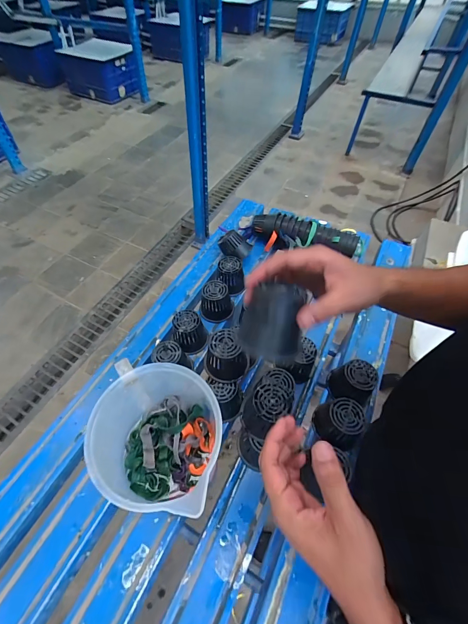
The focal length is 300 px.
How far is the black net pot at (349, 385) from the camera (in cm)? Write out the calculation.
Edge pixels: (326, 383), (378, 383)
Physical span ≈ 9.4 cm
Apparent span = 378 − 326 = 52 px
Depth = focal length × physical span / apparent span = 300 × 9.4 / 52 = 54.2 cm
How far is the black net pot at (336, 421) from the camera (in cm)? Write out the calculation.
Edge pixels: (311, 424), (366, 424)
Physical span ≈ 9.2 cm
Apparent span = 366 − 311 = 55 px
Depth = focal length × physical span / apparent span = 300 × 9.2 / 55 = 50.2 cm
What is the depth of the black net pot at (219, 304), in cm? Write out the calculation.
Edge pixels: (216, 279), (216, 323)
Physical span ≈ 9.8 cm
Apparent span = 323 − 279 = 44 px
Depth = focal length × physical span / apparent span = 300 × 9.8 / 44 = 66.8 cm
